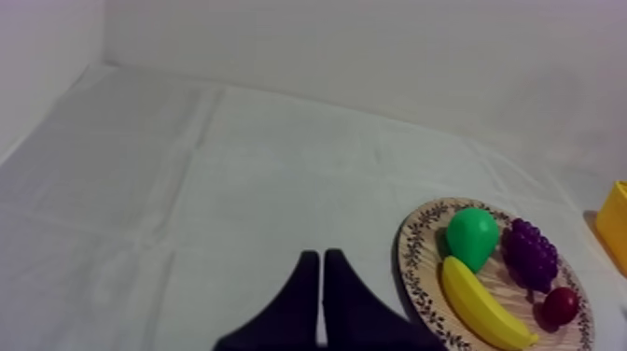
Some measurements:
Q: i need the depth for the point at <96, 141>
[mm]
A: Roughly 426 millimeters
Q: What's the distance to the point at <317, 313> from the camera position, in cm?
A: Roughly 9 centimeters
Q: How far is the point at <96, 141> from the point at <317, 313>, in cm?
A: Roughly 46 centimeters
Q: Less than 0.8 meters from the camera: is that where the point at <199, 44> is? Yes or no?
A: Yes
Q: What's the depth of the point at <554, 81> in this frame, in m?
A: Roughly 0.69 meters
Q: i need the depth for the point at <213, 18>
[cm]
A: Roughly 59 centimeters
